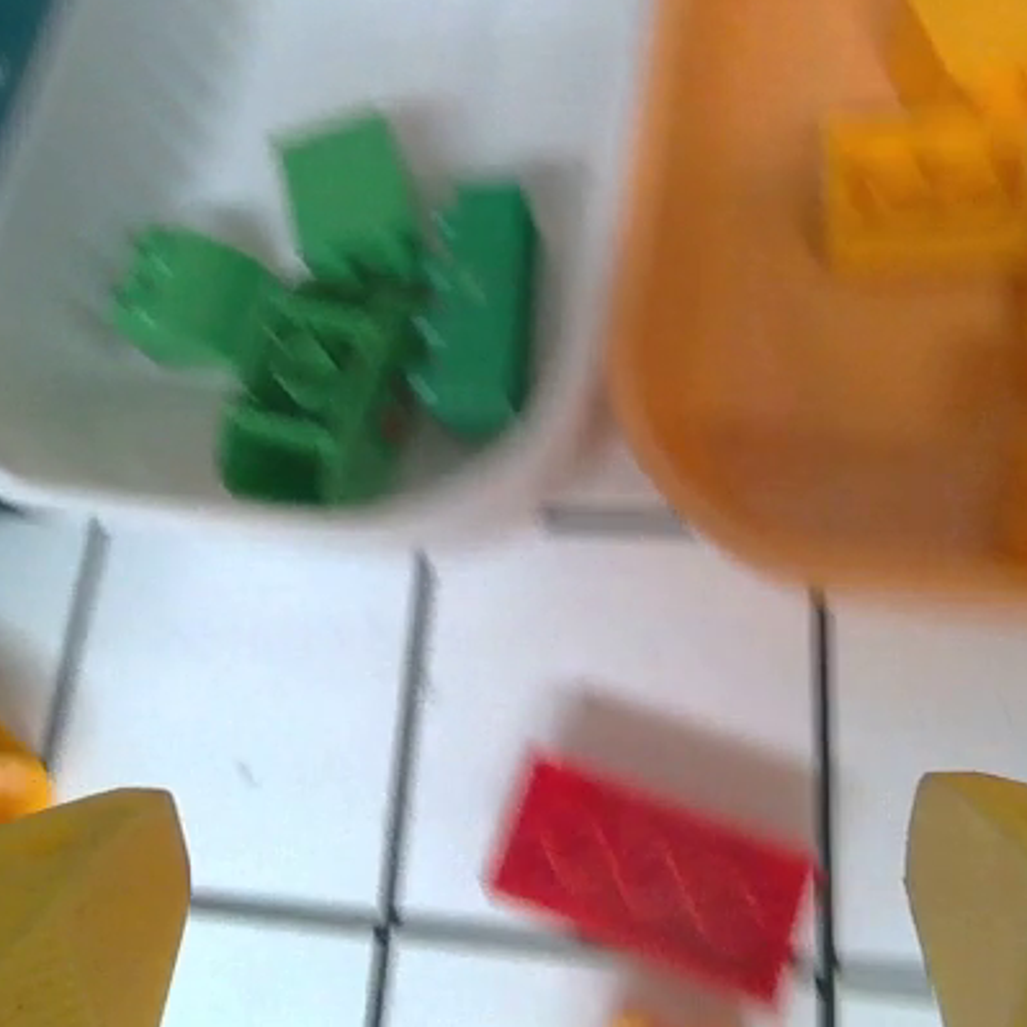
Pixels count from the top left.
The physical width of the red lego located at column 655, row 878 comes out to 30 mm.
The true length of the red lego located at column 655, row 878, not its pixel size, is 61 mm.
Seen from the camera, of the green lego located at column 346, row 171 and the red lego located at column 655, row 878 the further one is the green lego.
